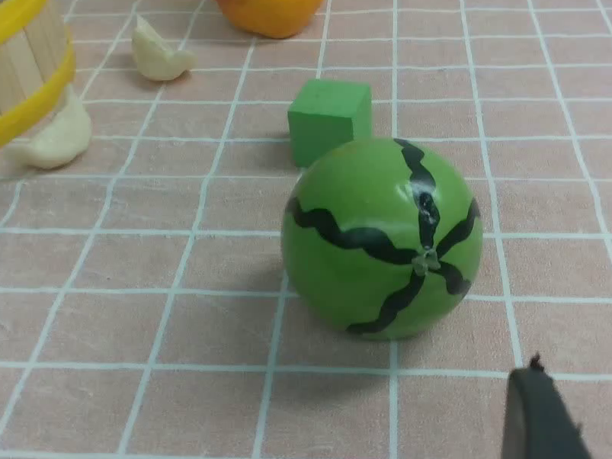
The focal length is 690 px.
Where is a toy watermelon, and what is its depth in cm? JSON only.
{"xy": [382, 239], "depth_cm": 23.5}
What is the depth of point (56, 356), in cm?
28.9
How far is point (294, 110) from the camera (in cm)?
35.1
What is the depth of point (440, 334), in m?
0.285
